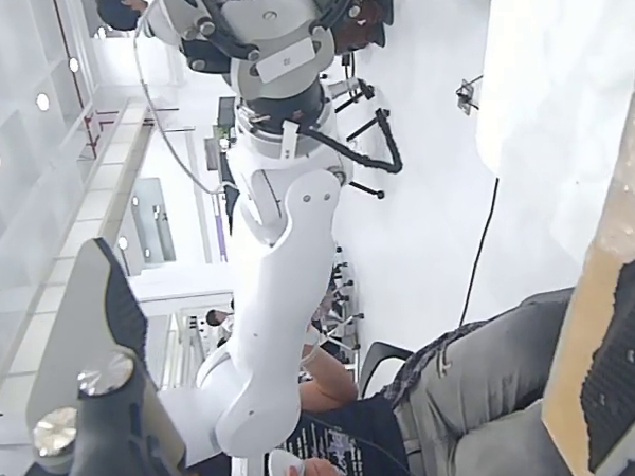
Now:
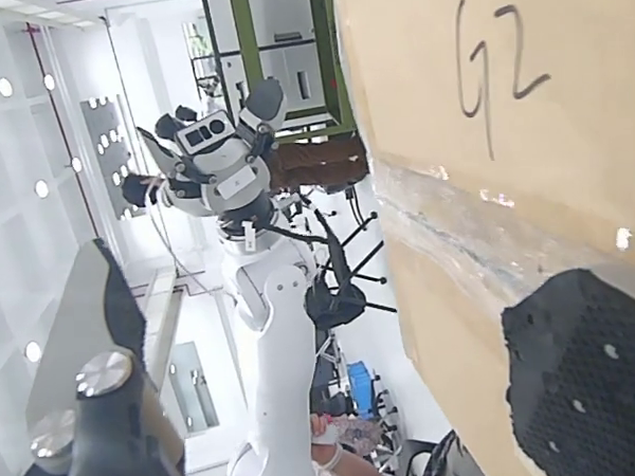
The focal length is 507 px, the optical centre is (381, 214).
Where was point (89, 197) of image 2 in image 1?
[61, 6]
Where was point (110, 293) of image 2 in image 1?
on the gripper
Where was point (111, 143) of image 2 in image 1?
out of view
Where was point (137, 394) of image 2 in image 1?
on the gripper
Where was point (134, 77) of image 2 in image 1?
out of view
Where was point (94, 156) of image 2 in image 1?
out of view
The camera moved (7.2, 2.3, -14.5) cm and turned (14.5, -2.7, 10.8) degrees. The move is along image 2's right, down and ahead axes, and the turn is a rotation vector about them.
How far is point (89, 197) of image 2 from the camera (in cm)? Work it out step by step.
Same point in image 1: (61, 6)
Lens distortion: too large to triangulate
Depth by eye ≈ 641.1 cm
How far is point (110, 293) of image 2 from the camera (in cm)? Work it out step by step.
Same point in image 1: it moves with the camera, so can't triangulate
Depth by eye ≈ 10.1 cm
